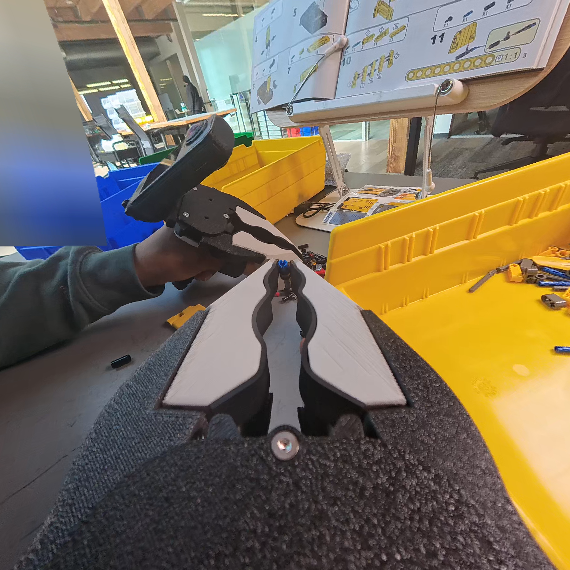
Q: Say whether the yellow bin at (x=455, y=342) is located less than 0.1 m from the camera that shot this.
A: no
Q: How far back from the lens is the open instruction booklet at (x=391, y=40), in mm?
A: approximately 256 mm
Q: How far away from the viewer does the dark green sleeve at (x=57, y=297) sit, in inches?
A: approximately 10.6 in
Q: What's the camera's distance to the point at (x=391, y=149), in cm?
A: approximately 232.5 cm
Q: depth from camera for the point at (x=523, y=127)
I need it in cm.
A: approximately 160.4 cm
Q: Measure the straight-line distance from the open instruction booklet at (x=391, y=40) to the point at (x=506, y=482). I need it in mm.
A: approximately 383 mm
